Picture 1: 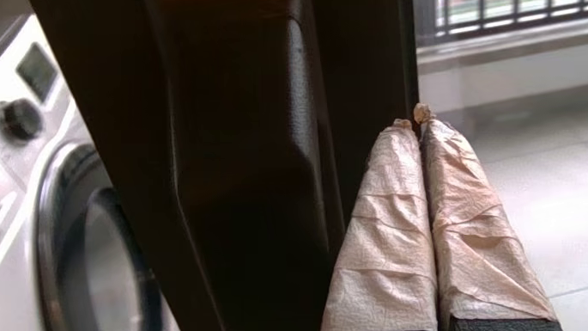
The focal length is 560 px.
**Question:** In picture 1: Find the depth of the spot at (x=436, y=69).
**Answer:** I'd say 1.85 m.

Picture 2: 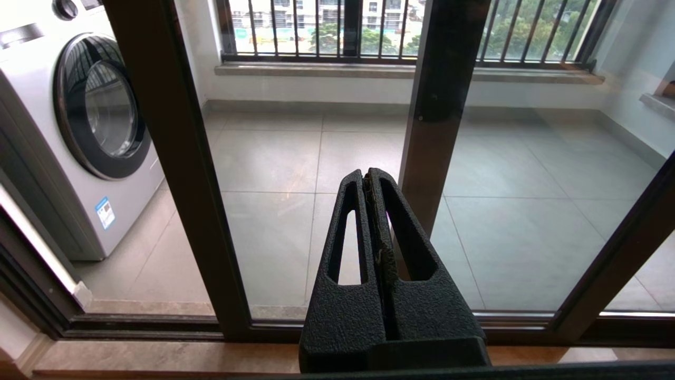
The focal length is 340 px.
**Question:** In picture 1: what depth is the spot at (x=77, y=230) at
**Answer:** 0.79 m from the camera.

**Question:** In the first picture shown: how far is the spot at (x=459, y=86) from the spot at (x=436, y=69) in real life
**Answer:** Somewhere around 0.10 m.

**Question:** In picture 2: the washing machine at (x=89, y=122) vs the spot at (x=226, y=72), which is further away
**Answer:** My answer is the washing machine at (x=89, y=122).

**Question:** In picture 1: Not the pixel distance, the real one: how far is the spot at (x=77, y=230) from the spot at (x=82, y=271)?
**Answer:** Somewhere around 0.05 m.

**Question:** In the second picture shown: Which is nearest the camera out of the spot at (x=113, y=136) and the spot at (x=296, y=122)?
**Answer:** That would be the spot at (x=296, y=122).

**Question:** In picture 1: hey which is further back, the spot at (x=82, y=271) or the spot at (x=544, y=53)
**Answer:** The farther one is the spot at (x=544, y=53).

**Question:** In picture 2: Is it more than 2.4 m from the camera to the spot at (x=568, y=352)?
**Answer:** no

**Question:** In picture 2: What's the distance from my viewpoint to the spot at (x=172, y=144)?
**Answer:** Roughly 0.59 m from the viewpoint.

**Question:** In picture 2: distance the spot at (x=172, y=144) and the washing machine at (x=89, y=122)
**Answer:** I get 0.71 m.

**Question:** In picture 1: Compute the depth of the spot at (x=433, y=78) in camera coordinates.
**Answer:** Roughly 1.82 m from the viewpoint.

